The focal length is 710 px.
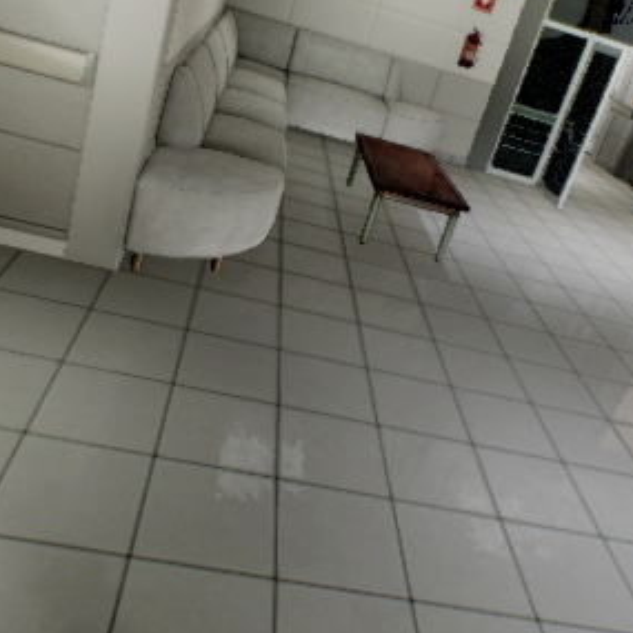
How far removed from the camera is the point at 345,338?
13.8 ft

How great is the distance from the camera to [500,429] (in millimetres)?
3830

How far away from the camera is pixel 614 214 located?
916 cm

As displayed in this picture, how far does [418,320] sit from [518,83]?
5280mm

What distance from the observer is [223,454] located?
308cm

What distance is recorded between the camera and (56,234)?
4079mm

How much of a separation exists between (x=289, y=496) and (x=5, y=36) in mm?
2627

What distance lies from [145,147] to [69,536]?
7.29 feet

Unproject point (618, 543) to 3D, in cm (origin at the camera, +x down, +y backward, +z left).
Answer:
(99, -329, -136)

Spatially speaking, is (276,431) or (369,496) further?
(276,431)

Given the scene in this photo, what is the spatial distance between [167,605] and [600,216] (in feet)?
26.0

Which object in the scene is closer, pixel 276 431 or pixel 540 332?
pixel 276 431

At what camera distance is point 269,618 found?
2466 millimetres

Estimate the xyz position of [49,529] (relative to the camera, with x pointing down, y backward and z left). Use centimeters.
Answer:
(69, -253, 88)

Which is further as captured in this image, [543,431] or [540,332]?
[540,332]

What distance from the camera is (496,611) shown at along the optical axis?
2751mm

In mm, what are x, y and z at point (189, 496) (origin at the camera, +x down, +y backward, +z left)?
(660, -2828, 471)

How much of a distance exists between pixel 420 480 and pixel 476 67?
22.0ft

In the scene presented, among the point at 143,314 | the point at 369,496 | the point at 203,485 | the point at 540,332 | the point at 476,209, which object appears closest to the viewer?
the point at 203,485

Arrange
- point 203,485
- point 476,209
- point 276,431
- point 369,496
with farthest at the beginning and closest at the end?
point 476,209 → point 276,431 → point 369,496 → point 203,485

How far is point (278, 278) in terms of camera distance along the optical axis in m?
4.67

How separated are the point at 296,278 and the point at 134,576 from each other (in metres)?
2.57

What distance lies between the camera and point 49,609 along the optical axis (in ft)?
7.50
